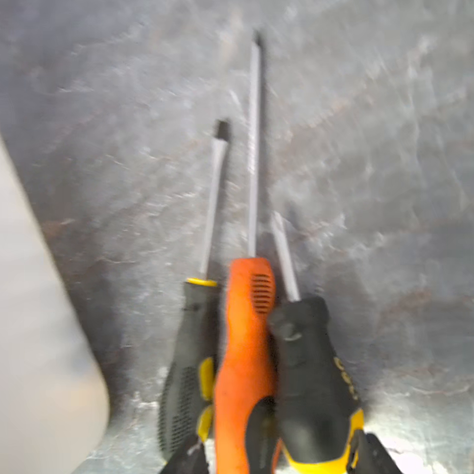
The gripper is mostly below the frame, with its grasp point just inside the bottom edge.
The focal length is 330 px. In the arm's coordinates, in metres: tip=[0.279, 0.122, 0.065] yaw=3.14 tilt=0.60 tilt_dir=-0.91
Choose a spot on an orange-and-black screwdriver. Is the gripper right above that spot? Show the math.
Orange-and-black screwdriver: pixel (247, 434)
Going straight down, the gripper lands at: (307, 419)
Offset right in the picture ~ -0.026 m
Offset up in the picture ~ -0.011 m
Picture right, in the arm's axes = (cos(yaw), sin(yaw)) = (cos(3.14), sin(3.14)) = (-1.000, 0.002)
Picture up, in the arm's axes = (-sin(yaw), cos(yaw)) = (-0.002, -1.000)
Move = offset right * picture right + offset up * picture up = -0.026 * (-1.000, 0.002) + (-0.011) * (-0.002, -1.000) = (0.026, 0.011) m
Target = tip + move = (0.279, 0.122) + (0.026, 0.011) = (0.305, 0.133) m
Distance to move = sqrt(0.026**2 + 0.011**2) = 0.028 m
Lined up (within 0.02 m)? 0.028 >= 0.02, so no
